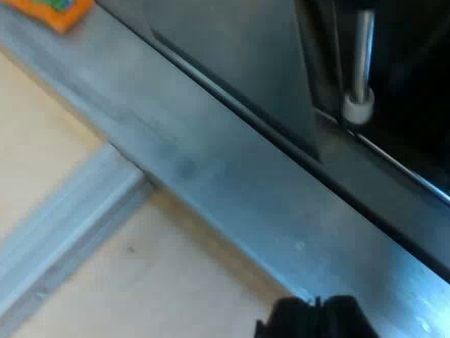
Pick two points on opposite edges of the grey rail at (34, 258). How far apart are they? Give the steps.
Physical span ≈ 3.7 cm
Edges: (10, 233), (59, 283)
Apparent span = √((59 − 10)² + (283 − 233)²) = 70 px
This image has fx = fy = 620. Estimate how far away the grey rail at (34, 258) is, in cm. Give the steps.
Distance = focal length × physical span ÷ apparent span = 620 × 3.7 ÷ 70 = 32.8 cm
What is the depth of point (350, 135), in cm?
30.3
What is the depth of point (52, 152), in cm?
36.9
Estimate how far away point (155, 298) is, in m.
0.339
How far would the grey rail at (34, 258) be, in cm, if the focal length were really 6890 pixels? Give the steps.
Distance = focal length × physical span ÷ apparent span = 6890 × 3.7 ÷ 70 = 364.2 cm
